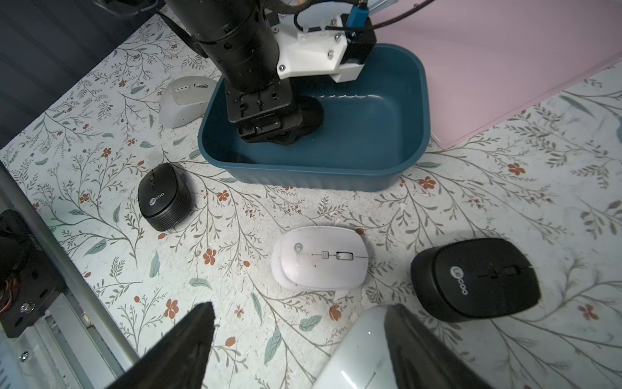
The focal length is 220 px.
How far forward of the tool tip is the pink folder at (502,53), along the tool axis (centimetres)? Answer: 27.3 centimeters
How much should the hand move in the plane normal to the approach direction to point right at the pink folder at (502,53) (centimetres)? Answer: Right: 26.4 centimeters and up: 11.0 centimeters
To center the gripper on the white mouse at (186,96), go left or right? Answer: Left
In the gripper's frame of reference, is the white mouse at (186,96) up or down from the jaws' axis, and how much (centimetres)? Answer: Up: 5.9 centimeters
